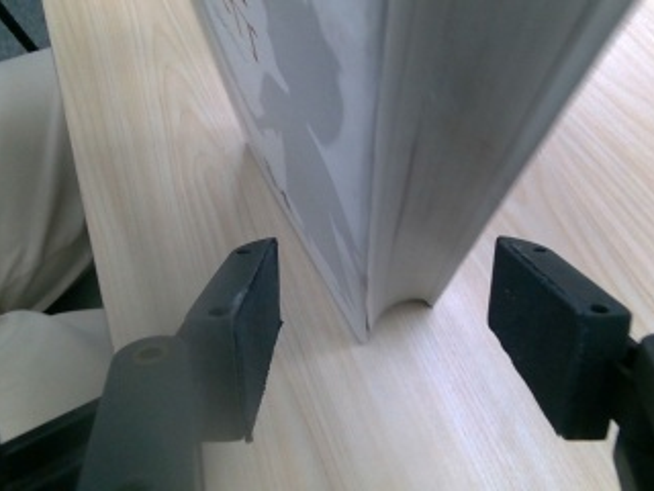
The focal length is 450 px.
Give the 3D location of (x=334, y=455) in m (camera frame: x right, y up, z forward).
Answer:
(0.004, -0.097, 0.205)

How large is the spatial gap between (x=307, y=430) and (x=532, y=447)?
0.11 m

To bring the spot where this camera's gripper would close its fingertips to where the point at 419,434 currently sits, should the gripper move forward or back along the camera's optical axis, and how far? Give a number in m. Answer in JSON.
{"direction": "forward", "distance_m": 0.097}

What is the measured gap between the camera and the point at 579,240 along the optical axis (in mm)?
253

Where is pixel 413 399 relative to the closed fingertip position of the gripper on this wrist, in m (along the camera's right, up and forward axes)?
(0.029, -0.069, 0.104)

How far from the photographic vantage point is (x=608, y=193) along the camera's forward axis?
0.873 ft

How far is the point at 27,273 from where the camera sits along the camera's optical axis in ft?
1.20

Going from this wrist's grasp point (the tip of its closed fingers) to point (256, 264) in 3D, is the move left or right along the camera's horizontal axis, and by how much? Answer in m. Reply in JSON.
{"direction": "left", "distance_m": 0.028}

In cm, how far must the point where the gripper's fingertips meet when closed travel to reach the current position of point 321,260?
11.2

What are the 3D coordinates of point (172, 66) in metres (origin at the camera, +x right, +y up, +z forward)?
(-0.106, 0.123, 0.309)

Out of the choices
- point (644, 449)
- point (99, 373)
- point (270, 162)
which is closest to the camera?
point (644, 449)

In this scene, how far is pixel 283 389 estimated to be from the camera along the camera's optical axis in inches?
8.56

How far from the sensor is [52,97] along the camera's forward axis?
35.7 cm

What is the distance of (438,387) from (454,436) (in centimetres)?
2.3

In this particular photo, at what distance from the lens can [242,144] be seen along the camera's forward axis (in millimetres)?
280

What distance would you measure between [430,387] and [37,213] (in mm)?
325

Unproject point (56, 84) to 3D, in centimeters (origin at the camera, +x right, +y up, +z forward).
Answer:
(-21.4, 12.7, 36.0)

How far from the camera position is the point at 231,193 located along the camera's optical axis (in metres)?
0.27

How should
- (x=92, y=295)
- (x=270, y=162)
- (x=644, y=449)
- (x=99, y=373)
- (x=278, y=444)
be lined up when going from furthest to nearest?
1. (x=92, y=295)
2. (x=99, y=373)
3. (x=270, y=162)
4. (x=278, y=444)
5. (x=644, y=449)

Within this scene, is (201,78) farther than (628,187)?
Yes

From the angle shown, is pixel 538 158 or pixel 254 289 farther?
pixel 538 158

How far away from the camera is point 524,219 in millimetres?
259

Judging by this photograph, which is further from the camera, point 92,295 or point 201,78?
point 92,295

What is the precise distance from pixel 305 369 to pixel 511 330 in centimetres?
14.2

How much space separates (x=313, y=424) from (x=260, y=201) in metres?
0.13

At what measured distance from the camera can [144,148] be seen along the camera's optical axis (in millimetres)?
279
